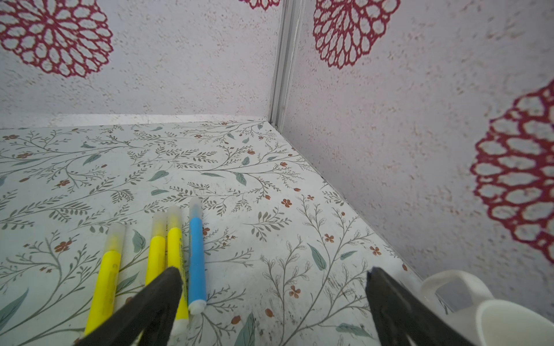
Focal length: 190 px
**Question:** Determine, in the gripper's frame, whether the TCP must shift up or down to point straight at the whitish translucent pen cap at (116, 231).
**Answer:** down

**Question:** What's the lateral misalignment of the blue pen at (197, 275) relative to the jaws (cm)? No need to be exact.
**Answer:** left by 8 cm

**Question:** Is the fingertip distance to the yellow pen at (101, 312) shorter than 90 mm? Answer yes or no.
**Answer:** no

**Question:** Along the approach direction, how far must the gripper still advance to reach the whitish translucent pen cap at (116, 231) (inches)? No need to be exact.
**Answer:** 4 in

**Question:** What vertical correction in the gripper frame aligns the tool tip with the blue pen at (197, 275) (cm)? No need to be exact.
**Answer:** down by 8 cm

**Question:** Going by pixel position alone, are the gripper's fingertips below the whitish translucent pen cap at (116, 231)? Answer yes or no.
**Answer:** yes

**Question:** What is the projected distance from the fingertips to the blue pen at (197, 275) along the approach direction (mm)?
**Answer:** 64 mm

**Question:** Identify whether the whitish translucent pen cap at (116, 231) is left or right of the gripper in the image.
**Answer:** left

